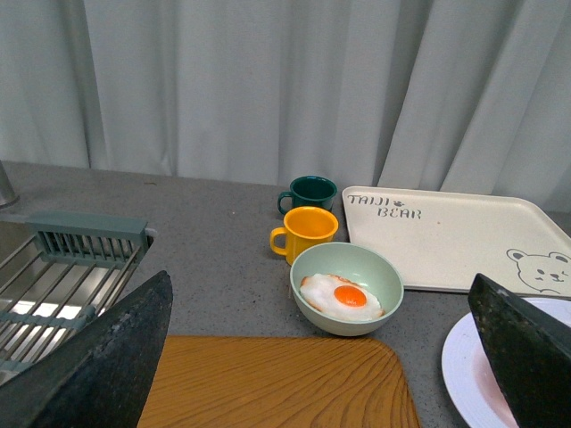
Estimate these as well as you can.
Prompt: Please tell me if, in the camera image, the end effector must shift up or down to be aimed at the plate at (478, 400).
A: down
B: up
Response: A

Prompt: How far do I need to slide sideways to line up with the plate at (478, 400)?
A: left 18 cm
B: right 18 cm
Response: B

Prompt: Homework: given the wrist camera view, must the robot's hand move up or down to point directly at the wooden board at (219, 382)?
A: down
B: up
Response: A

Prompt: Say whether the wooden board at (219, 382) is left of the gripper.
A: Yes
B: No
Response: A

